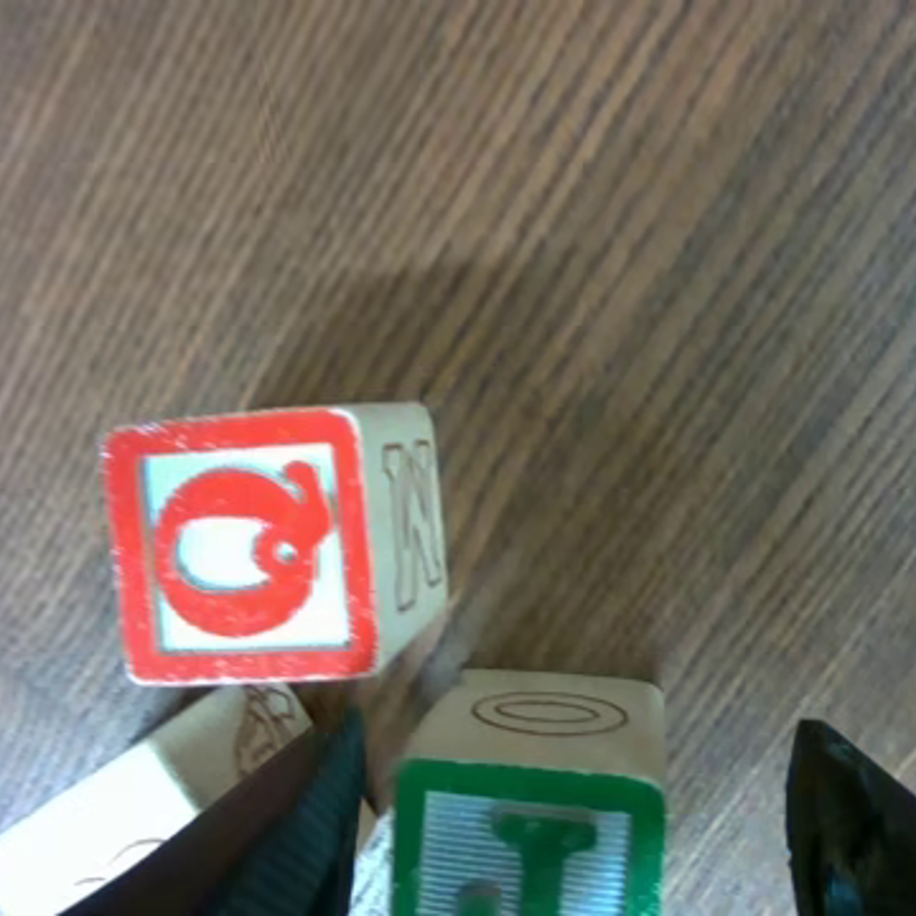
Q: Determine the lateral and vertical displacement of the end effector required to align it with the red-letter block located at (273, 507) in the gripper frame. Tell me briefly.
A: Shift 32 mm to the left and 29 mm up.
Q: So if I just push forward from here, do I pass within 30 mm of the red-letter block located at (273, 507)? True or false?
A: False.
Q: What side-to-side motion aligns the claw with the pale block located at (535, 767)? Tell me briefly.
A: My estimate is 4 mm to the left.
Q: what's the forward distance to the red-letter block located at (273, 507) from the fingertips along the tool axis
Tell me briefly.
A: 7 mm ahead.
